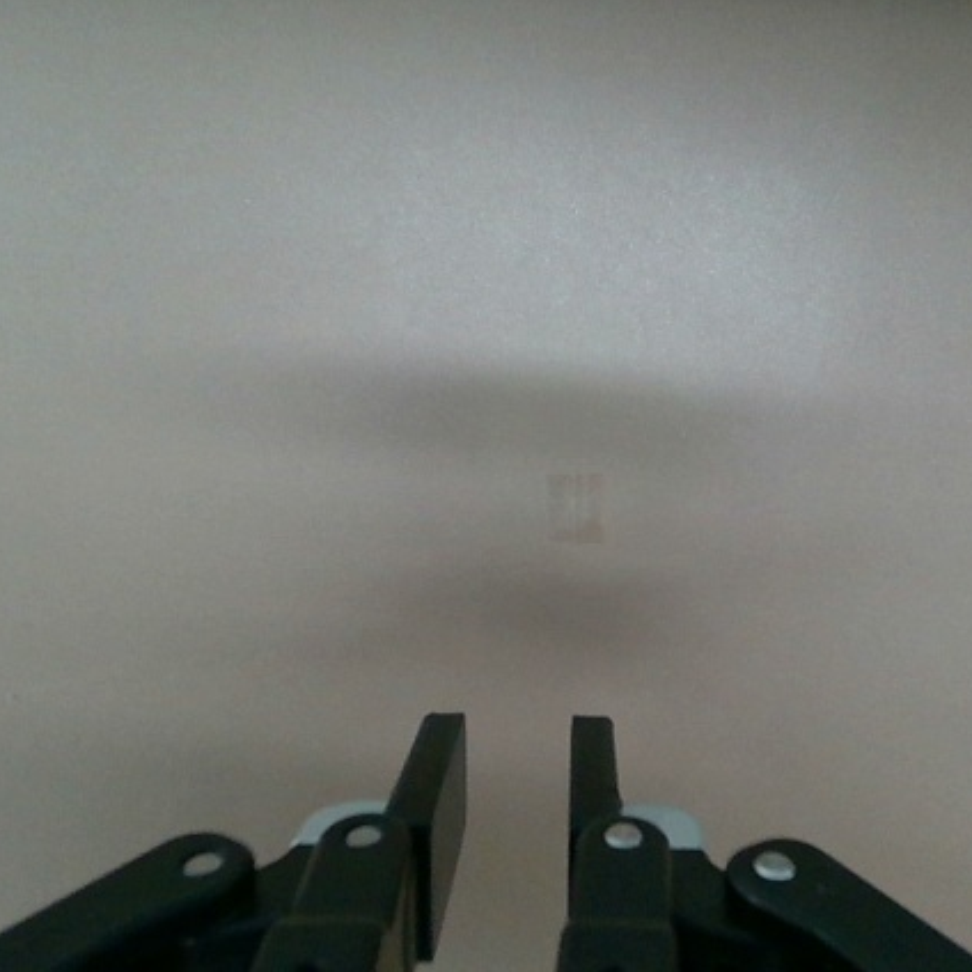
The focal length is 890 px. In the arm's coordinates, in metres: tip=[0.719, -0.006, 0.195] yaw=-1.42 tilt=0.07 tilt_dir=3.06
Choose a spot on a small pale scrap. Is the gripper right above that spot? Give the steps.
Small pale scrap: at (576, 491)
Where the gripper would land: (553, 506)
Error right in the image ≈ 0.009 m
Error up in the image ≈ 0.007 m
Image right, in the arm's axes = (cos(yaw), sin(yaw)) = (cos(-1.42), sin(-1.42)) = (0.150, -0.989)
Image up, in the arm's axes = (-sin(yaw), cos(yaw)) = (0.989, 0.150)
Move = error right * image right + error up * image up = 0.009 * (0.150, -0.989) + 0.007 * (0.989, 0.150) = (0.008, -0.008) m
New position = tip + move = (0.719, -0.006) + (0.008, -0.008) = (0.727, -0.014) m
Distance to move = sqrt(0.008^2 + (-0.008)^2) = 0.011 m
Lined up (within 0.02 m)? 0.011 < 0.02, so yes
